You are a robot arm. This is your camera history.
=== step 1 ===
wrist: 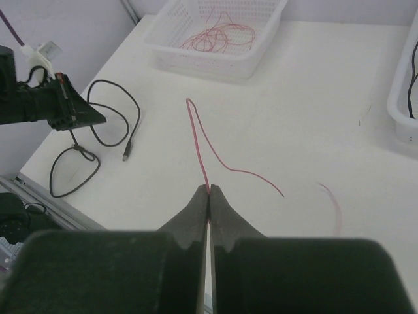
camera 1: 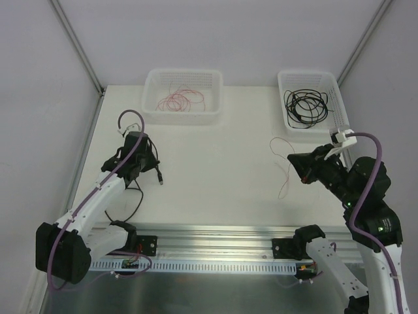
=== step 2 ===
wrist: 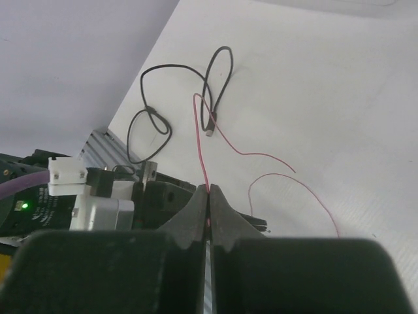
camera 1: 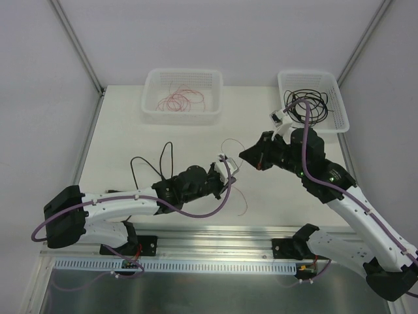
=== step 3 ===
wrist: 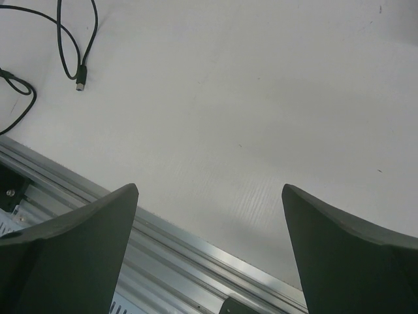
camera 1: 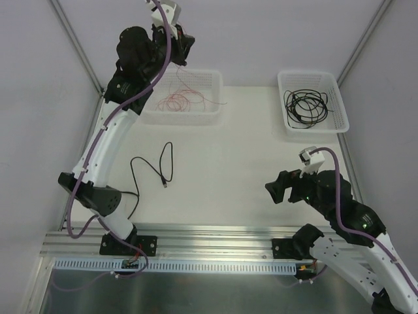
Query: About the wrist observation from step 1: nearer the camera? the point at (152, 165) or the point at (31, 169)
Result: the point at (152, 165)
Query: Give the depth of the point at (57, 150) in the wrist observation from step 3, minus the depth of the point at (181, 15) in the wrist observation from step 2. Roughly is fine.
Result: -228 mm
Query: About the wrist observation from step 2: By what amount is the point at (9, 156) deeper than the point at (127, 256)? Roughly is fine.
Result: 159 mm
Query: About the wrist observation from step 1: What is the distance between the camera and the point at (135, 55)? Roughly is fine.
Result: 843 mm
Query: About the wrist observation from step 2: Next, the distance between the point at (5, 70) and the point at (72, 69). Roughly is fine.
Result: 147 mm
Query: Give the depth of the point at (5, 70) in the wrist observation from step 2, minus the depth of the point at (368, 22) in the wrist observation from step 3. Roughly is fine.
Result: 225 mm
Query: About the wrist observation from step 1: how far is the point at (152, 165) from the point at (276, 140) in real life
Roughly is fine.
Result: 292 mm
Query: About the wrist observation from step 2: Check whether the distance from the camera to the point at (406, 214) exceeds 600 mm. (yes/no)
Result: no
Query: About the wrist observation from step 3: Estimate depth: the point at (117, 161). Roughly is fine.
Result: 432 mm
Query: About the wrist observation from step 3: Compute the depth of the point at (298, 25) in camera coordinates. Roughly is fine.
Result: 399 mm
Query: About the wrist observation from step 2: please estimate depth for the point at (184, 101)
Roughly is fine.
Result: 605 mm
